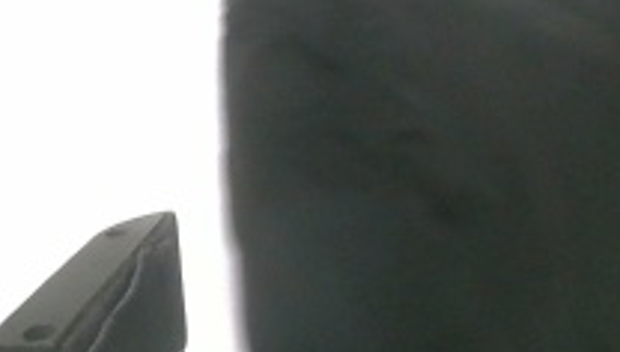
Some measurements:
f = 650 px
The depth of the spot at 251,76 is twenty centimetres.
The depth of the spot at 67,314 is seven centimetres.
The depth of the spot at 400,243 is eighteen centimetres.
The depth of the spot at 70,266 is eight centimetres.
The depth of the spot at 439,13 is twenty-two centimetres.
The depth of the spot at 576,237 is nineteen centimetres.
